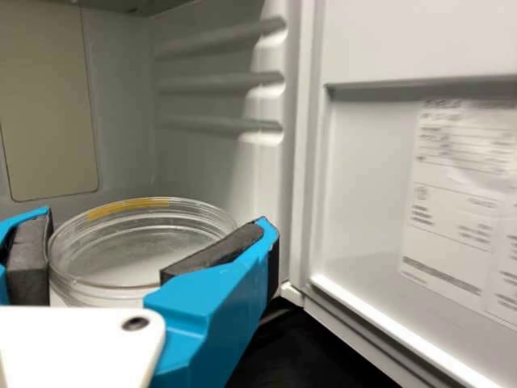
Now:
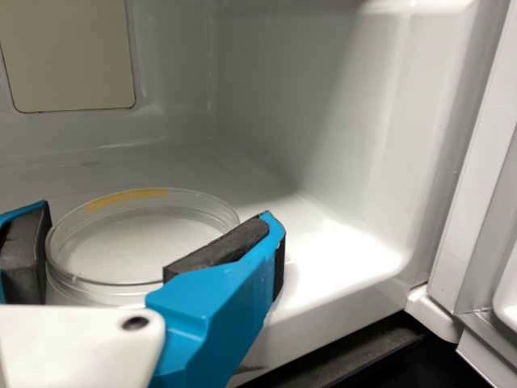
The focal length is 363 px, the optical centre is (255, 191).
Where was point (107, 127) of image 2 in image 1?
[78, 205]
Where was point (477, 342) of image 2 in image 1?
[312, 302]
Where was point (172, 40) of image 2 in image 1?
[125, 144]
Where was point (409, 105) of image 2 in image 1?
[265, 184]
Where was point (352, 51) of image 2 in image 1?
[238, 156]
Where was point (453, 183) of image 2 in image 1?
[289, 220]
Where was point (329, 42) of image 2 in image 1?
[226, 150]
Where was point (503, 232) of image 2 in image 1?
[310, 241]
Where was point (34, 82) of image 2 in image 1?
[28, 177]
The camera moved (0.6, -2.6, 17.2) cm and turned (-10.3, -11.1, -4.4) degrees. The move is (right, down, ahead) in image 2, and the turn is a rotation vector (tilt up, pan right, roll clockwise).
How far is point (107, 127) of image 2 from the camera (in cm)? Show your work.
Match in image 1: (78, 205)
Lens distortion: small
Without the rotation = (78, 205) rotated by (10.3, 11.1, 4.4) degrees = (159, 130)
Shift in x = 159 − 107 = 52 px
Pixels from centre = 159 − 255 = -96 px
Depth = (focal length × move right − pixels from centre × move ahead) ÷ shift = (363 × 0.6 − (-96) × 17.2) ÷ 52 = (217.8 − (-1651.2)) ÷ 52 = 1869 ÷ 52 = 35.9 cm
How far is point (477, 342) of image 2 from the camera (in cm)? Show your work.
Match in image 1: (312, 302)
Lens distortion: small
Without the rotation = (312, 302) rotated by (10.3, 11.1, 4.4) degrees = (377, 244)
Shift in x = 377 − 477 = -100 px
Pixels from centre = 377 − 255 = 122 px
Depth = (focal length × move right − pixels from centre × move ahead) ÷ shift = (363 × 0.6 − 122 × 17.2) ÷ (-100) = (217.8 − 2098.4) ÷ (-100) = -1880.6 ÷ (-100) = 18.8 cm
